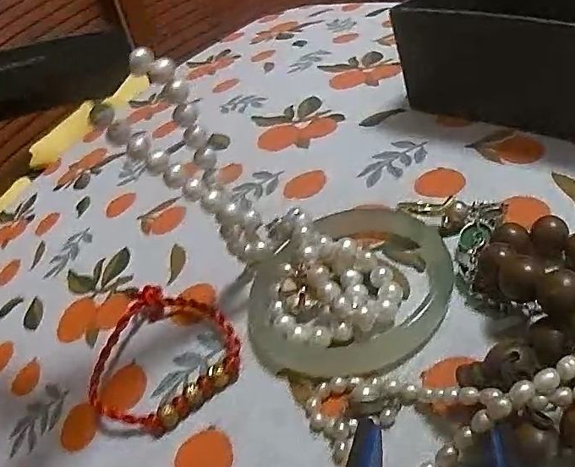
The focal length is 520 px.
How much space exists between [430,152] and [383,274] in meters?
0.08

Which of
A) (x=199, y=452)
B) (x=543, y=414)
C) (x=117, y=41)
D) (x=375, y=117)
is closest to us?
(x=543, y=414)

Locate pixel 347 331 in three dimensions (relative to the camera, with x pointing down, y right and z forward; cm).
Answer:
(3.0, 1.9, 16.0)

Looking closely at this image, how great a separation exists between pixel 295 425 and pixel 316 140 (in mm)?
160

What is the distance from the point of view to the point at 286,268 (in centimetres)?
19.3

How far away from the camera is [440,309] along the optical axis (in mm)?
157

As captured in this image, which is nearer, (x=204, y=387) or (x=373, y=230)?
(x=204, y=387)

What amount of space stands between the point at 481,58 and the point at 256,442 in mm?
178

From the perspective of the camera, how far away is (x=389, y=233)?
0.621 ft

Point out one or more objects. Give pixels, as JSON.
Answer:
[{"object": "jade ring", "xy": [349, 303]}, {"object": "pearl necklace", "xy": [183, 145]}]

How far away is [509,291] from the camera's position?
137 millimetres

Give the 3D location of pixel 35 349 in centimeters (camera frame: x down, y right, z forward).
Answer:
(4.8, -12.3, 22.3)

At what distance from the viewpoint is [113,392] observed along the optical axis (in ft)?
0.60

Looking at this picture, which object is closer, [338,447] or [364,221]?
[338,447]

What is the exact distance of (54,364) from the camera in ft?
0.69

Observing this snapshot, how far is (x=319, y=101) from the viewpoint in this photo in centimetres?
30.1

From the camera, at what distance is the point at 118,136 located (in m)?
0.16

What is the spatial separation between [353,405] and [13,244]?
27.7cm
